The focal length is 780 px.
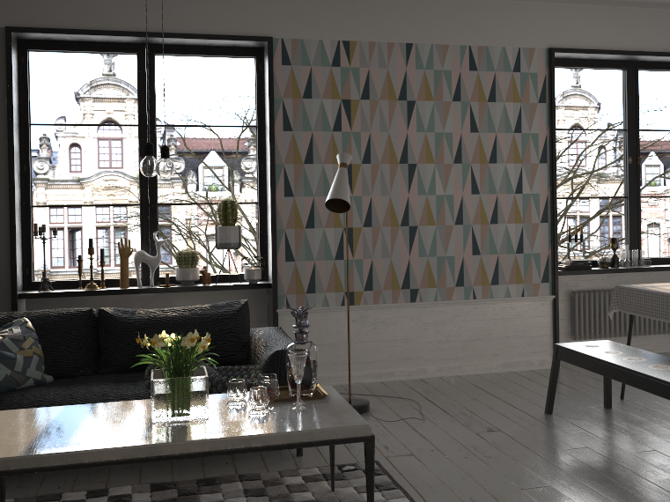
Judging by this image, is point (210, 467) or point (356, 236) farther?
point (356, 236)

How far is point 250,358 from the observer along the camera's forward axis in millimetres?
4708

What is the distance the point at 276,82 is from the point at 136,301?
1950 mm

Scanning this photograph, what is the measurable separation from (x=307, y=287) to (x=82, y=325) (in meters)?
1.86

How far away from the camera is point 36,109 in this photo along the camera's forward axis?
113 feet

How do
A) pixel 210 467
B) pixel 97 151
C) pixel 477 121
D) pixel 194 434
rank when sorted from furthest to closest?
pixel 97 151
pixel 477 121
pixel 210 467
pixel 194 434

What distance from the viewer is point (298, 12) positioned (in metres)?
5.81

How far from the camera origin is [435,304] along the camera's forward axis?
6.13m

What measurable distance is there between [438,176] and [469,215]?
41cm

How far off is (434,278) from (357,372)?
0.95 m

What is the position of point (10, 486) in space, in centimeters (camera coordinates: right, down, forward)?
(-159, 115, 395)

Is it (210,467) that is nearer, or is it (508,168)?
(210,467)

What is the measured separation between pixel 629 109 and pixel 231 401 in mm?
4799

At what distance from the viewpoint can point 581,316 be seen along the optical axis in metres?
6.63

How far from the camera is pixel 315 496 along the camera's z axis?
364 cm

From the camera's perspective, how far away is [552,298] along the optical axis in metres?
6.34

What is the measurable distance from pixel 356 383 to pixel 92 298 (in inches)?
81.3

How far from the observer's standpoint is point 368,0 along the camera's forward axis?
5.92m

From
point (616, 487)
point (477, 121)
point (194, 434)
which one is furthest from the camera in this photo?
point (477, 121)

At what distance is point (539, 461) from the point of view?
13.4ft

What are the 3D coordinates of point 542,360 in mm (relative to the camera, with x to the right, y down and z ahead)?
(1700, 896, 6349)

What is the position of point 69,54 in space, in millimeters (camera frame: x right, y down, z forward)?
(-11759, -8721, 34660)

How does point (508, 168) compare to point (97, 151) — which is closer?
point (508, 168)
